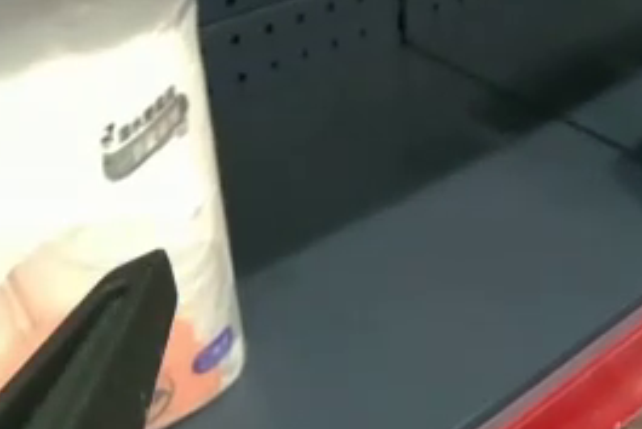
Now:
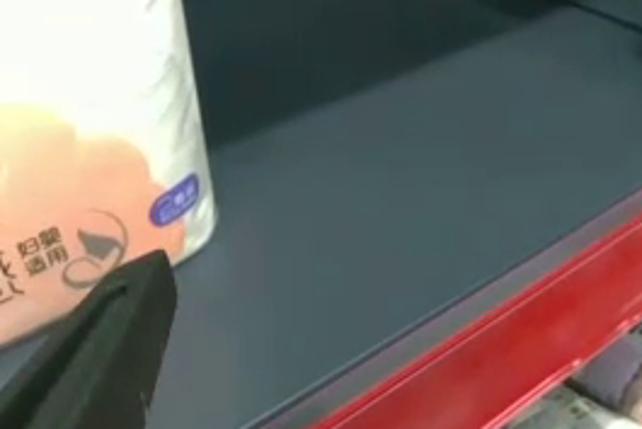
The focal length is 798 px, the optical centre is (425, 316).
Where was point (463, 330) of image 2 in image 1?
out of view
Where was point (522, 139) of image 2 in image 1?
[511, 268]
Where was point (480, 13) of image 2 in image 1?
[475, 128]
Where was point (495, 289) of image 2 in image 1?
[486, 424]
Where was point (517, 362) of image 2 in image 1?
out of view
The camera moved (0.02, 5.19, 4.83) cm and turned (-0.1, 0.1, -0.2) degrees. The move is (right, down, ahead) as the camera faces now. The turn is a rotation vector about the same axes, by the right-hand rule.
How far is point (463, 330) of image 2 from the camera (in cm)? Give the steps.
Same point in image 1: out of view, so can't triangulate
Estimated depth ≈ 26.4 cm
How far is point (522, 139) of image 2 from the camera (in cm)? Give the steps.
Same point in image 1: (511, 268)
Lens distortion: small
With the camera's turn undone = (511, 268) rotated by (0.1, -0.1, 0.2) degrees = (510, 267)
Parallax in y = 267 - 139 = 128 px
Pixels from centre = 267 - 316 = -49 px
Depth = (focal length × move down - pixels from centre × move ahead) / parallax = (798 × 5.19 - (-49) × 4.83) / 128 = (4141.62 - (-236.67)) / 128 = 4378.29 / 128 = 34.2 cm
